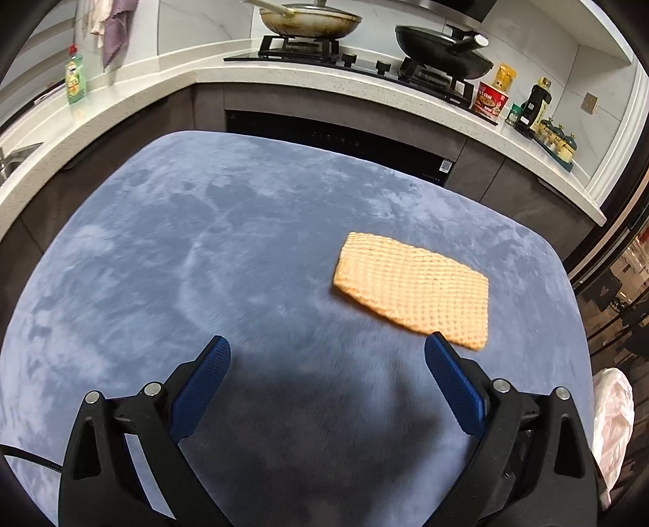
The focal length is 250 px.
Farther one, the spot at pixel 432,456 or the spot at pixel 426,284? Reply in plain English.
Probably the spot at pixel 426,284.
The kitchen counter at 324,77 and the blue table at 170,250: which one is nearer to the camera? Reply in plain English.
The blue table is closer to the camera.
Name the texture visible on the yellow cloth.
A waffle-like grid
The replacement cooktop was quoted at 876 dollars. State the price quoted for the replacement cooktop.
876 dollars
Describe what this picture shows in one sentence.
A wide-angle view of a kitchen shows a black two-fingered gripper over a blue surface with a folded yellow cloth on it, and a curved-looking counter with a stove and pans behind.
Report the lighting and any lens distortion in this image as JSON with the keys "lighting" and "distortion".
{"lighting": "bright", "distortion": "strong wide-angle curvature"}
